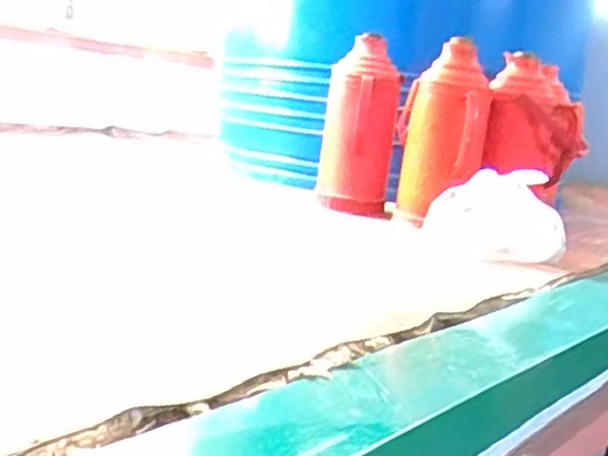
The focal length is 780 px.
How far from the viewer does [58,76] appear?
2.672 m

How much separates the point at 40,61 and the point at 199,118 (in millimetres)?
562

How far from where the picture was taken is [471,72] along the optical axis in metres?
1.472

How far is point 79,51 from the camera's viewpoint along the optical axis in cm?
264.5

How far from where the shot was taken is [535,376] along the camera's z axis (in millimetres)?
785

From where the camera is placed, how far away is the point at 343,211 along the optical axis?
1695 millimetres

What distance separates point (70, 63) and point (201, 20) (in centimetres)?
50.9

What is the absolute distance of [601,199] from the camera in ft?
7.466

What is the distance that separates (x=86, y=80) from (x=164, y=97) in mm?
275

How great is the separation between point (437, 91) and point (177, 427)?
1113mm

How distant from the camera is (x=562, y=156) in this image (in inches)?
63.75

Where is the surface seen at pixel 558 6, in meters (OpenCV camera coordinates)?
(0.682, -0.596, 2.072)

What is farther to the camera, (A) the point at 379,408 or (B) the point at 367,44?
(B) the point at 367,44

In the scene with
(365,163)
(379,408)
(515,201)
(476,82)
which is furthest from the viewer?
(365,163)

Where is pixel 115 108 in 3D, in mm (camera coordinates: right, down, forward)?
(-669, -424, 2759)

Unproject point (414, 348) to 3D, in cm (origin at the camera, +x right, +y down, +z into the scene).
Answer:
(11.3, 12.4, 79.7)

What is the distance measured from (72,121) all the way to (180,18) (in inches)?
21.72

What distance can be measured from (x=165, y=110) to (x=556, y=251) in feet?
5.724

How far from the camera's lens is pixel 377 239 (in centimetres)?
151.5

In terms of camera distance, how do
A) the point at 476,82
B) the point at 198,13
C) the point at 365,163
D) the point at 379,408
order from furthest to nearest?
the point at 198,13
the point at 365,163
the point at 476,82
the point at 379,408

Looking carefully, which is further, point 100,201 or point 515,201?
point 100,201

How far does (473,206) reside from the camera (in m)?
1.373

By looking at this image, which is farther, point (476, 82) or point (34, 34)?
point (34, 34)
